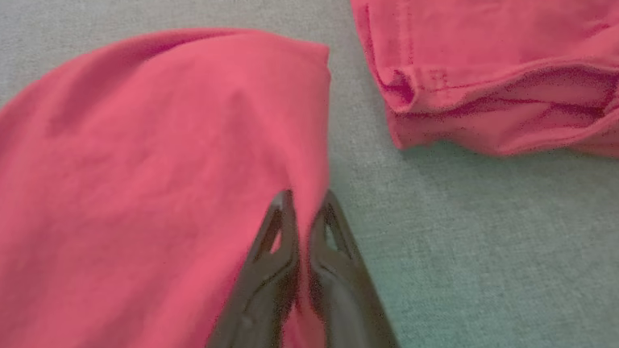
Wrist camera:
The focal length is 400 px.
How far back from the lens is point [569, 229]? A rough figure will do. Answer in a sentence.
The camera's distance to point [569, 229] comes out to 7 in.
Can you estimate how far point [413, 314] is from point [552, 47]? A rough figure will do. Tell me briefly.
Straight-line distance, point [552, 47] to point [413, 314]: 5 in.
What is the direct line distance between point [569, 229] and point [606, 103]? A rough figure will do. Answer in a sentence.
Measured in 3D, the distance from point [569, 229] to point [606, 103] is 2 in.
